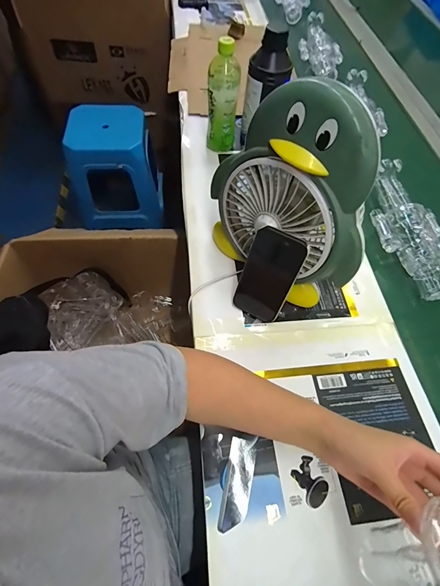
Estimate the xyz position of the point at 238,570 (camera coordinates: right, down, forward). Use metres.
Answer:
(0.022, 0.317, 0.345)

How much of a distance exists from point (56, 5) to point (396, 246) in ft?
4.480

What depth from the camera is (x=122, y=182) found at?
1465mm

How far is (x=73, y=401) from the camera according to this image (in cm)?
22.6

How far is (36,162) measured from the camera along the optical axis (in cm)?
168.7

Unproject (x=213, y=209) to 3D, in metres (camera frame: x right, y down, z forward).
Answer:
(-0.013, -0.167, 0.605)

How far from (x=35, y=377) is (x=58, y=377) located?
1.6 cm

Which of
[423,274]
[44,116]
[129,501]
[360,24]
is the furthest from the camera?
[44,116]

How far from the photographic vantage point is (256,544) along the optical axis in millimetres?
356

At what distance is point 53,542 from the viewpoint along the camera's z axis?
194mm

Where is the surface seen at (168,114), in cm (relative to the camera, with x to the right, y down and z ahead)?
(-23.7, -82.0, 139.0)

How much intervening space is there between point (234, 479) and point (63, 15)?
1507 mm

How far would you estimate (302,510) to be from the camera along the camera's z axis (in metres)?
0.372

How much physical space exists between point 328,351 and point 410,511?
0.240m

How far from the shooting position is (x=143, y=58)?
120.1cm

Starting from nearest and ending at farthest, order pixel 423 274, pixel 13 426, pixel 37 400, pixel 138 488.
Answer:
pixel 13 426 < pixel 37 400 < pixel 138 488 < pixel 423 274

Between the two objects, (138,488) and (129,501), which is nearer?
(129,501)

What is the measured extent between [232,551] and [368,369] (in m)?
0.306

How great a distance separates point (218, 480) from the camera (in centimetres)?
38.3

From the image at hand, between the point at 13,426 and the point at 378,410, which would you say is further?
the point at 378,410

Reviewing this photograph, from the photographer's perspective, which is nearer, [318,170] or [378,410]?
[318,170]

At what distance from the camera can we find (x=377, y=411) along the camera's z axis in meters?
0.437

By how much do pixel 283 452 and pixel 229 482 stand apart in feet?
0.265
